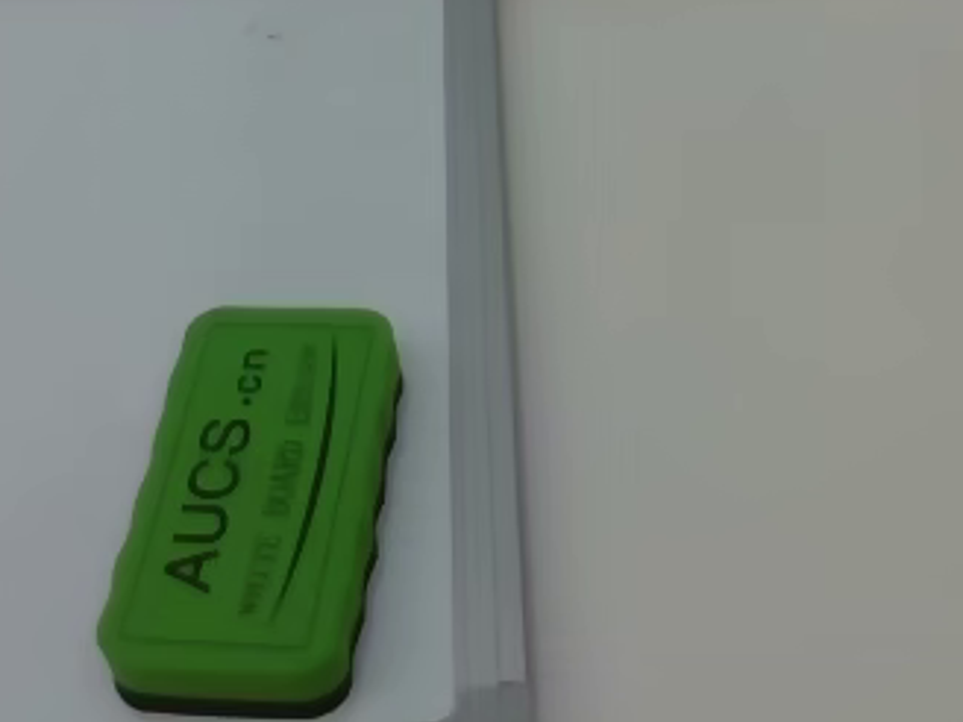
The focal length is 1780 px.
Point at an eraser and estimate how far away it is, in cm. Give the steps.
Position in the image: (259, 506)
Endpoints: (142, 487), (376, 532)
Size in pixels = sqrt((376 - 142)**2 + (532 - 487)**2) = 238 px
True size ~ 5.8 cm
Depth = focal length * true size / size in pixels = 1780 * 5.8 / 238 = 43.4 cm
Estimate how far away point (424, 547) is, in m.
0.44
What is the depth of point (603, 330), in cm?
49.0
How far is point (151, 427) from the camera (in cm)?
47.6
